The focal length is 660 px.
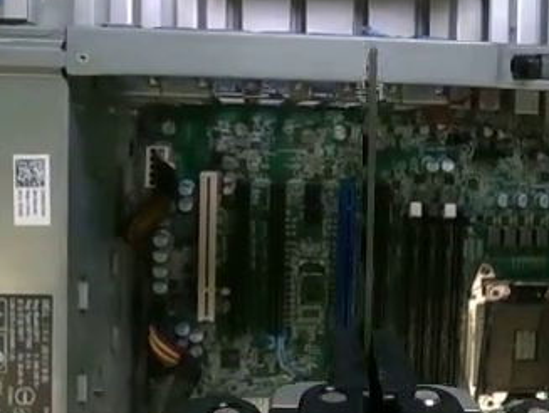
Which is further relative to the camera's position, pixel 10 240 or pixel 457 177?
pixel 457 177

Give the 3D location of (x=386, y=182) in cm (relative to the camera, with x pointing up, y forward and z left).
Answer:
(1.5, 39.5, -6.8)

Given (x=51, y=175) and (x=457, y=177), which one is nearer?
(x=51, y=175)

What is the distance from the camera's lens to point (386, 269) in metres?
0.400

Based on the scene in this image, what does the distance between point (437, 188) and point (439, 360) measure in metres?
0.106

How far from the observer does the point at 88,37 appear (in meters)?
0.234

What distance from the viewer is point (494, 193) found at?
399 millimetres

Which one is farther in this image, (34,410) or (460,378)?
(460,378)

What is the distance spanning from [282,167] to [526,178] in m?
0.150

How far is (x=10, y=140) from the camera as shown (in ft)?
0.789

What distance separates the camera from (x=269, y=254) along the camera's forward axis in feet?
1.307

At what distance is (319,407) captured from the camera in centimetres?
10.9

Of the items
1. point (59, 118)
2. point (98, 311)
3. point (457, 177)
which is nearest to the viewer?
point (59, 118)

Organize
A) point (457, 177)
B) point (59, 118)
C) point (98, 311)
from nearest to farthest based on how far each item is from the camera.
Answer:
point (59, 118), point (98, 311), point (457, 177)

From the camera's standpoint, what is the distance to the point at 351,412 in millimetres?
107

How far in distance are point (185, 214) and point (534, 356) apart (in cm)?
23.5

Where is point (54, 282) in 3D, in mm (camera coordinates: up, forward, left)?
(-28, 248, 80)

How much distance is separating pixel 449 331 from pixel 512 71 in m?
0.209

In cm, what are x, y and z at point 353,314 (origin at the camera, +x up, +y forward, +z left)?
(-6.4, 39.7, -4.7)

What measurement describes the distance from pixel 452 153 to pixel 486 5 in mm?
101

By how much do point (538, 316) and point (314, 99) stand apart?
0.656 ft

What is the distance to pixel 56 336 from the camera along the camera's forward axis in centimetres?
25.1

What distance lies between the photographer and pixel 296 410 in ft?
0.363
